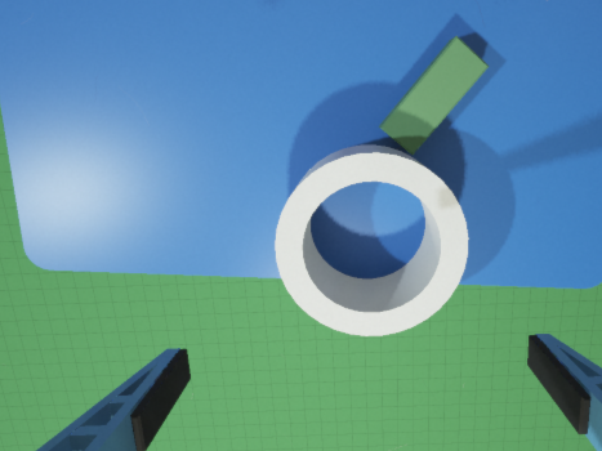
Before grasping the block, should you move the gripper right? Yes.
Measure how far the block sits above or below the gripper's centerline in the wrist view. Give it in millimetres. Use a full sentence. In the tool frame, the block's up/down displacement from the approach line is 81 mm up.
Which way is the roll of tape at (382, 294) from the fingertips, left or right, and how far, in millimetres? Use a full sentence. The off-center distance of the roll of tape from the gripper centerline is 18 mm right.
What is the remaining forward travel for the fingers to reach the block, in millimetres? Use a full sentence. The along-axis distance from the fingertips to the block works out to 136 mm.
